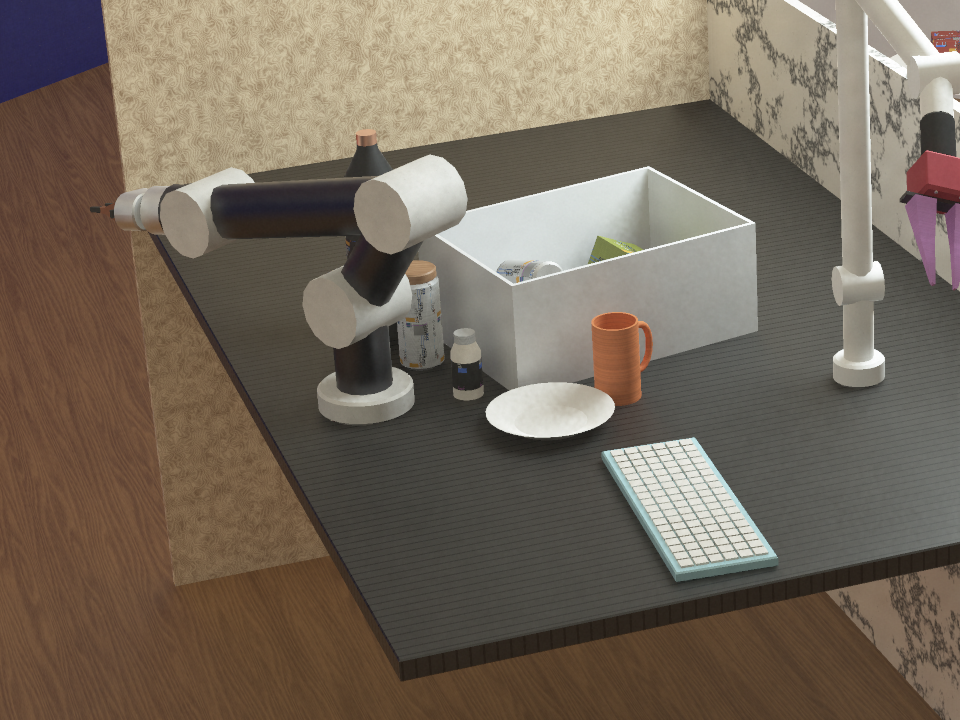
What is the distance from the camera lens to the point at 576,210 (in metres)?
4.08

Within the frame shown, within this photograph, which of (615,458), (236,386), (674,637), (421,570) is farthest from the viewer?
(674,637)

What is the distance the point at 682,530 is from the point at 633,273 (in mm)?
566

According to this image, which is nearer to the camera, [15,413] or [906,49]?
[906,49]

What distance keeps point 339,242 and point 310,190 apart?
68.6 centimetres

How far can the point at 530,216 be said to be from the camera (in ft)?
13.25

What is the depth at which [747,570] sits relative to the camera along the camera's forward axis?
3.27m

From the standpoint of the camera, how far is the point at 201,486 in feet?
16.11

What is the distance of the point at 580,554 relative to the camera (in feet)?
10.96

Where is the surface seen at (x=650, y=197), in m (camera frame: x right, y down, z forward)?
(0.262, -0.250, 4.123)

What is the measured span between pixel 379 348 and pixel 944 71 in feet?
2.83

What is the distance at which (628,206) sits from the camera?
4.12 meters

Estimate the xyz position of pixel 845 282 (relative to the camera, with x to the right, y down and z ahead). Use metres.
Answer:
(0.501, -0.106, 3.674)

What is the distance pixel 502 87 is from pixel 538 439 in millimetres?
1293

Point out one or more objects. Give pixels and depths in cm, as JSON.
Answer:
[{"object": "plate", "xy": [550, 410], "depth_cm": 372.3}, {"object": "bottle", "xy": [466, 366], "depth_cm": 376.0}]

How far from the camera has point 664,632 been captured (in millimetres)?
4699

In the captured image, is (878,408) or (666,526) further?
(878,408)

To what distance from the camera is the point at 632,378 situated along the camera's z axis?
146.55 inches
